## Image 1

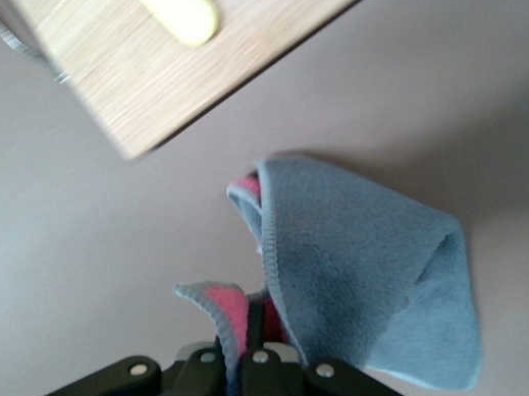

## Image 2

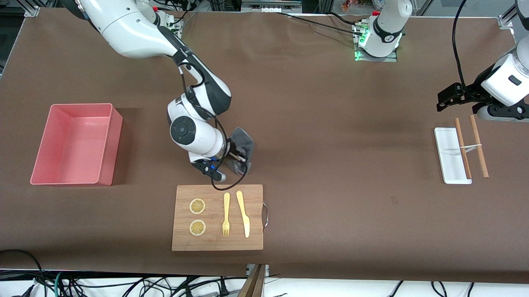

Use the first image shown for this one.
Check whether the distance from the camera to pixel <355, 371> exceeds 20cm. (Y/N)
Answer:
N.
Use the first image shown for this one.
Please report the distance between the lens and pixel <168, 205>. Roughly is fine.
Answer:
Approximately 26cm.
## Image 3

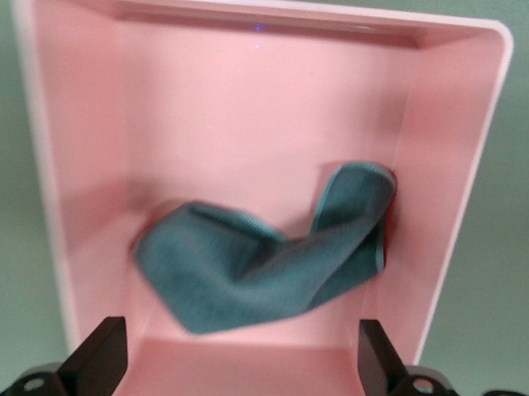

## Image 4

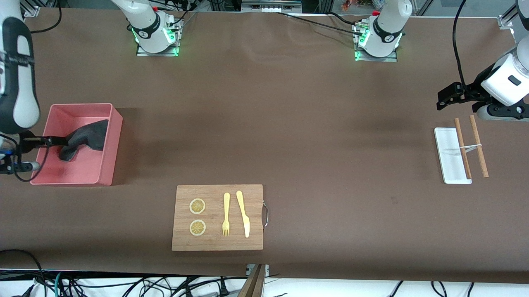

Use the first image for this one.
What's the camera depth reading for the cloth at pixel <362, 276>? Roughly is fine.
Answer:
Approximately 18cm.
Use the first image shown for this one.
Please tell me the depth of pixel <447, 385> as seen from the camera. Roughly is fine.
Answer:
Approximately 25cm.
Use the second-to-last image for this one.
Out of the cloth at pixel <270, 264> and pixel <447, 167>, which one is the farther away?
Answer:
The cloth at pixel <270, 264>.
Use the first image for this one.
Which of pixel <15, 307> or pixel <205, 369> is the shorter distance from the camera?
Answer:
Pixel <205, 369>.
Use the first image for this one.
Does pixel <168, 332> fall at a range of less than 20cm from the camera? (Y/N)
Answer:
N.
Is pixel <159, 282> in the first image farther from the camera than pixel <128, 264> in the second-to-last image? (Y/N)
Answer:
N.
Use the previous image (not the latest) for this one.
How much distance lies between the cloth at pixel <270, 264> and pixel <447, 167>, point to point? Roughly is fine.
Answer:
Approximately 15cm.
